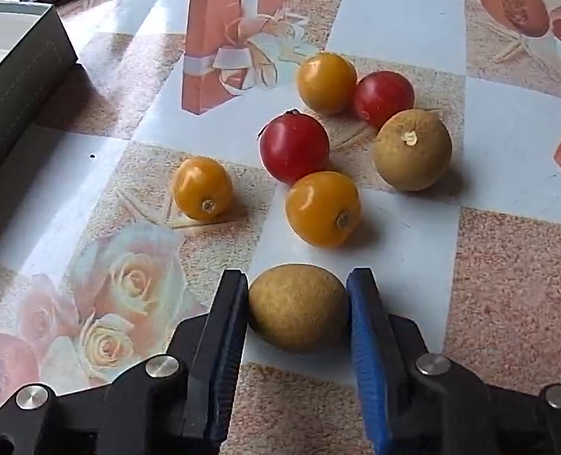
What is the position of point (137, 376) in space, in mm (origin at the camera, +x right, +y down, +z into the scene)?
(-28, 29, 78)

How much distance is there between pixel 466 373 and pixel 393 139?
0.08 metres

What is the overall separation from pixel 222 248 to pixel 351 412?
2.58 inches

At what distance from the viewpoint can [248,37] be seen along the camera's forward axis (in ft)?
0.62

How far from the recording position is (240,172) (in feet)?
0.51

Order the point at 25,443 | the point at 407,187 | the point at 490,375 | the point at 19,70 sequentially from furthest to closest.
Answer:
the point at 19,70 > the point at 407,187 > the point at 490,375 > the point at 25,443

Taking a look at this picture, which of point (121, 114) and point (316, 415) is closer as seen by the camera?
point (316, 415)

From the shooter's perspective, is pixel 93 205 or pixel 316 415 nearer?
pixel 316 415

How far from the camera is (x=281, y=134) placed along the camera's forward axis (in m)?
0.14

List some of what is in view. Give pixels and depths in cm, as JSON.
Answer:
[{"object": "table", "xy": [519, 243], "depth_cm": 13.1}]

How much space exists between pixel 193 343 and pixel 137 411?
27 mm

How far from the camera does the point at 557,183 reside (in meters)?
0.14

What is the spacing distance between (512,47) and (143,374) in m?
0.20

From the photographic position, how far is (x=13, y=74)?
0.16m

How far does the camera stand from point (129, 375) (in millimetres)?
79

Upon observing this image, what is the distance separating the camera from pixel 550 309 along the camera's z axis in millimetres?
120

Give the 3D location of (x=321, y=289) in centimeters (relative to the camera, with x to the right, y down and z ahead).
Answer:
(1.0, 1.6, 11.1)

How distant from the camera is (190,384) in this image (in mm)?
80
